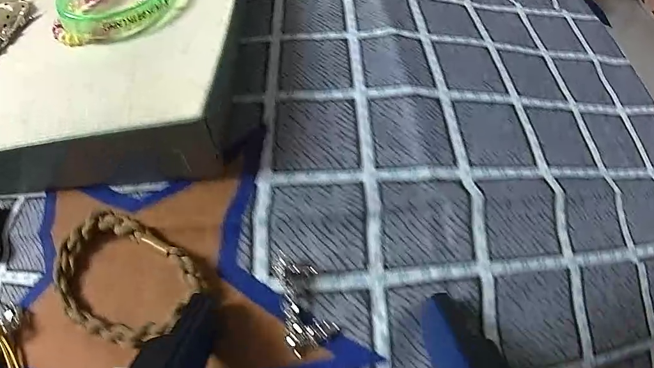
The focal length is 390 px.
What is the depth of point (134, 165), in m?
0.14
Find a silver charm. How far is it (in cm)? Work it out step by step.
Location: (305, 333)
Endpoints: (280, 255), (317, 348)
Apparent span = sqrt((317 - 280)^2 + (348 - 255)^2) = 100 px
True span: about 3.4 cm
Distance from the camera = focal length * true span / apparent span = 390 * 3.4 / 100 = 13.3 cm
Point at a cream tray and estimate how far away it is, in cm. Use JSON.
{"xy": [138, 107], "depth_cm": 16.6}
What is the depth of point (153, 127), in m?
0.12
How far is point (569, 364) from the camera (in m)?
0.11
